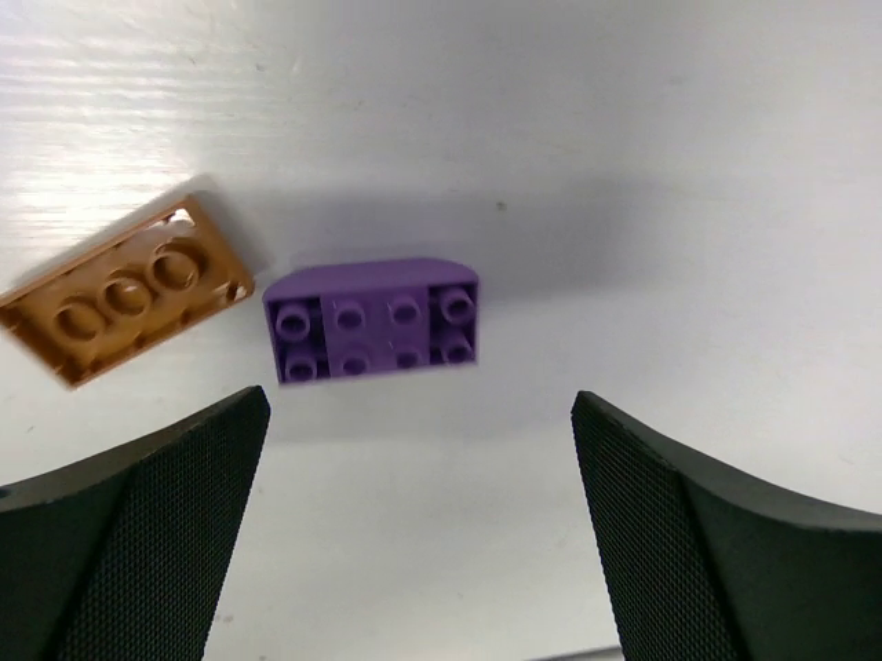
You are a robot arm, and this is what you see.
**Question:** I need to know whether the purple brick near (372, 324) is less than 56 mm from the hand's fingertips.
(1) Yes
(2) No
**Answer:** (1)

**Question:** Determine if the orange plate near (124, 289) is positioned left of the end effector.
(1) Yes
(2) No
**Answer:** (1)

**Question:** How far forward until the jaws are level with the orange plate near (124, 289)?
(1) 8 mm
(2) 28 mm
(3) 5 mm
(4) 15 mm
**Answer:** (2)

